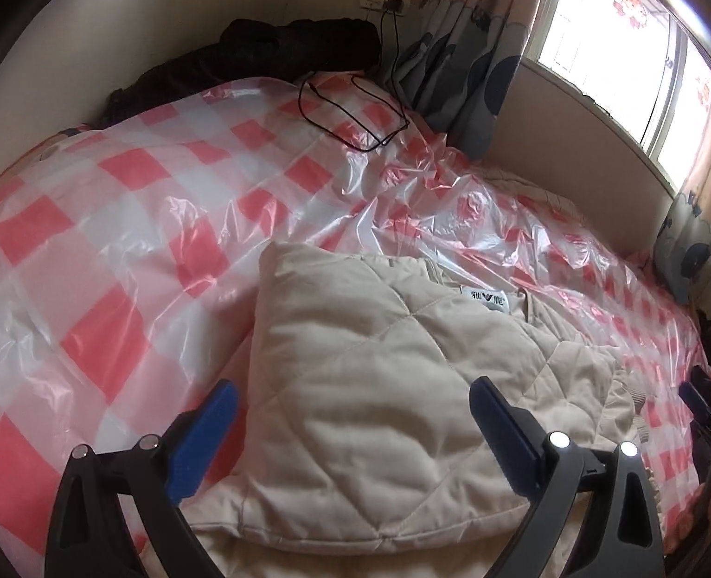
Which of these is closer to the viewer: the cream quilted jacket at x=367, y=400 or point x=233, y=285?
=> the cream quilted jacket at x=367, y=400
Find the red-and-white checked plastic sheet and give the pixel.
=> x=135, y=210
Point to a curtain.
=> x=464, y=75
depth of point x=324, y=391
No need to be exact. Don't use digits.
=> one hundred fifty-six millimetres
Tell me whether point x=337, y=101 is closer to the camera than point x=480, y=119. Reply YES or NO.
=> YES
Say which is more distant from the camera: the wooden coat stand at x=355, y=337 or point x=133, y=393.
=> not in this picture
